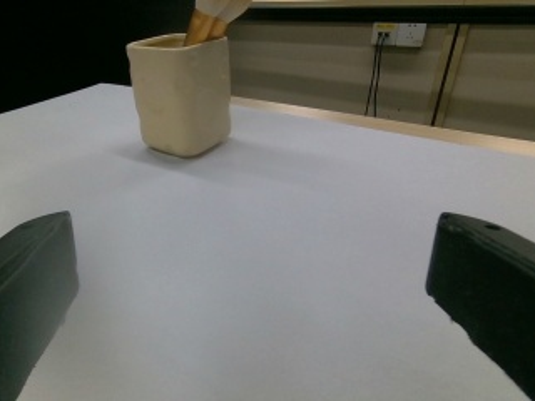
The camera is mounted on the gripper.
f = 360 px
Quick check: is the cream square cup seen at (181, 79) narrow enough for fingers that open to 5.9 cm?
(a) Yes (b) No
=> (b)
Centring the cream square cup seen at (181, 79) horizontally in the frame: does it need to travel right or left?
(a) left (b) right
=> (b)
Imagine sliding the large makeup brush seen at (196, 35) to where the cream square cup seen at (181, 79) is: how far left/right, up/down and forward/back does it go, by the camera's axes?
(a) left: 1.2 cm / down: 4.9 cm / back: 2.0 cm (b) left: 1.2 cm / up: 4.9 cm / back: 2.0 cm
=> (a)
